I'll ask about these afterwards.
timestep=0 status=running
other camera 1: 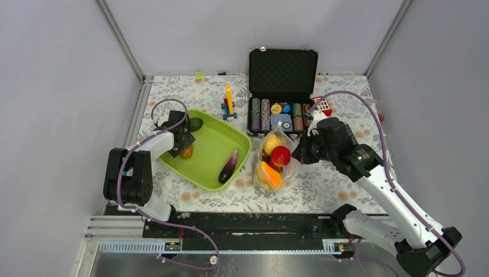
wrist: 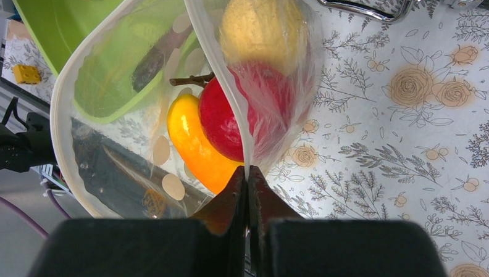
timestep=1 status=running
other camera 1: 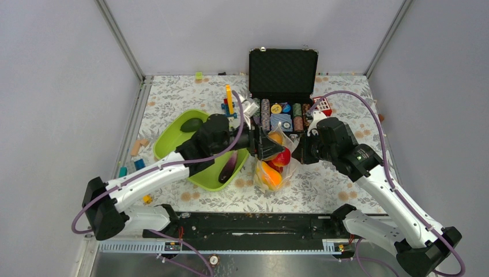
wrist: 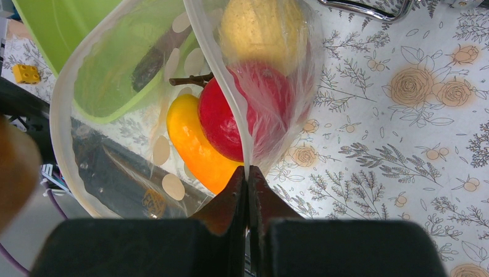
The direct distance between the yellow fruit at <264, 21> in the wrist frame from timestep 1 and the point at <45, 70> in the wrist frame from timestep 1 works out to 21 in.
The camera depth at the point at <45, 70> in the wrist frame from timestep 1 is 20 in.
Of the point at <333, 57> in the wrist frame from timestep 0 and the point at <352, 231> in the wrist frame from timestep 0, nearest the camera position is the point at <352, 231> in the wrist frame from timestep 0.
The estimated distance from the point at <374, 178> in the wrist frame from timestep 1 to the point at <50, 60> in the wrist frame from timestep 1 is 19 in.
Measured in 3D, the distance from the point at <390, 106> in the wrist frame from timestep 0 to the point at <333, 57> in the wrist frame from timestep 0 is 3 in.
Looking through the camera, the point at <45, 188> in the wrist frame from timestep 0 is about 21 in away.
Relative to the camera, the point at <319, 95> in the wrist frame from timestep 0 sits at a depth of 13 in.
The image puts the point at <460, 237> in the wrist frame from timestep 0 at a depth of 11 in.
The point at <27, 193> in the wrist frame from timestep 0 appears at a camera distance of 23 in.
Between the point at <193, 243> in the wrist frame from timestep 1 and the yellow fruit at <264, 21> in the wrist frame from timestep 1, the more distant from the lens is the yellow fruit at <264, 21> in the wrist frame from timestep 1.
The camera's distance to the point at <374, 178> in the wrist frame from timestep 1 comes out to 12 in.
